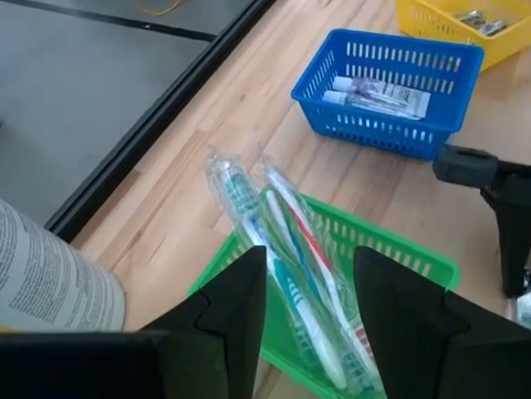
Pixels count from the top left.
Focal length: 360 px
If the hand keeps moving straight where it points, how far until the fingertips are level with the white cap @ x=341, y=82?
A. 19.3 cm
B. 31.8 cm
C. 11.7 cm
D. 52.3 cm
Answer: B.
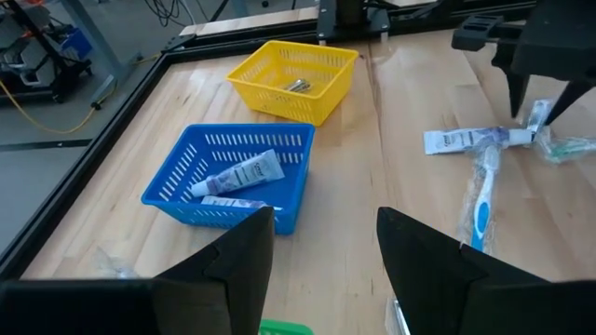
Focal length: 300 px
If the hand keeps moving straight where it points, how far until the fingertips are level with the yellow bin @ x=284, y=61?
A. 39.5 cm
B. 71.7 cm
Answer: A.
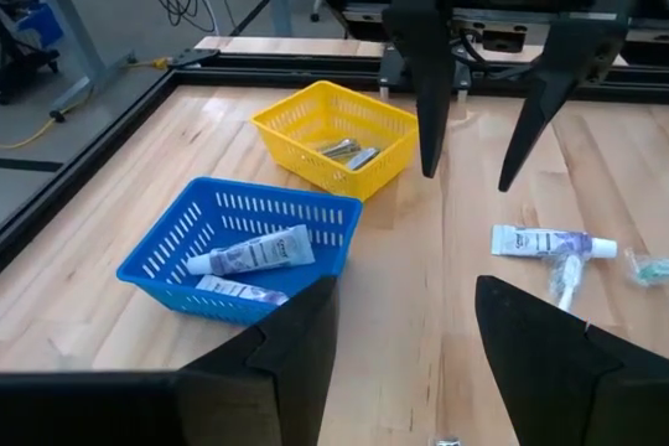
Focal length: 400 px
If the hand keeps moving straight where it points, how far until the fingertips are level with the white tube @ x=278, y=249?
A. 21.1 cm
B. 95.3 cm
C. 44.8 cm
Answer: A.
